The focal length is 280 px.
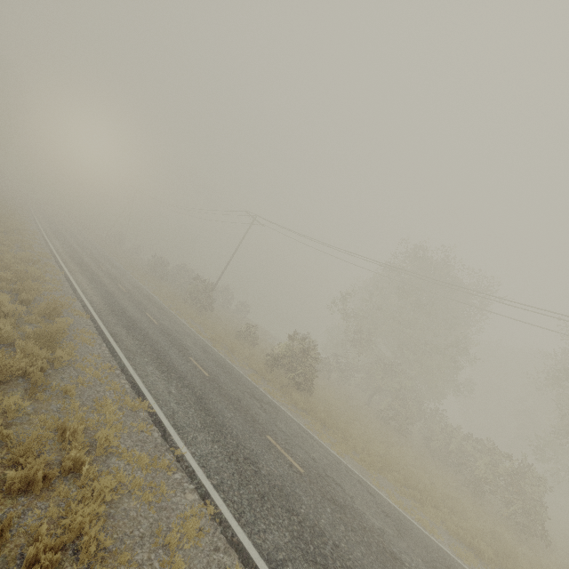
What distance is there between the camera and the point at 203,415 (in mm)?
9352

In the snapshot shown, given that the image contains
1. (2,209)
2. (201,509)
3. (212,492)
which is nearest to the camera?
(201,509)

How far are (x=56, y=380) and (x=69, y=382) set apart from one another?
0.32 meters

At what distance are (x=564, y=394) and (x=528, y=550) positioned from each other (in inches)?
442

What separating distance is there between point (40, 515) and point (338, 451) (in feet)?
36.1

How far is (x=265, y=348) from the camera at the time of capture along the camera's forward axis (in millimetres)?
26594

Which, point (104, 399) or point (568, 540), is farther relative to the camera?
point (568, 540)

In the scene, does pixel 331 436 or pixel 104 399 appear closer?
pixel 104 399

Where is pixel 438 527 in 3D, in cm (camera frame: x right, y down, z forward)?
(589, 929, 1087)

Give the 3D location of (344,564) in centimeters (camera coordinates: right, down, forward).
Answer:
(132, 615, 626)

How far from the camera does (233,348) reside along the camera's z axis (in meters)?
20.7

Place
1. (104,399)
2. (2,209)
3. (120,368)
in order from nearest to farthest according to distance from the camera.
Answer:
1. (104,399)
2. (120,368)
3. (2,209)

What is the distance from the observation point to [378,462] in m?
14.2

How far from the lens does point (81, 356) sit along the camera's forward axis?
31.1 ft

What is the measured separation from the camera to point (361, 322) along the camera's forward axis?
86.1 ft

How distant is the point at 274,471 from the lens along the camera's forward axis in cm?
828

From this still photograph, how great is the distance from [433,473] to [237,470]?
1480cm

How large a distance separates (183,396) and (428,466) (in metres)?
15.8

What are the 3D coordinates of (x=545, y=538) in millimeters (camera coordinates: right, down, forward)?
(12482, 12142, 13609)

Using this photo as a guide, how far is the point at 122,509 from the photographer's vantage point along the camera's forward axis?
5160 millimetres

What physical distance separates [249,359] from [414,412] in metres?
13.5

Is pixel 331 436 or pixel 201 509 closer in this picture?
pixel 201 509
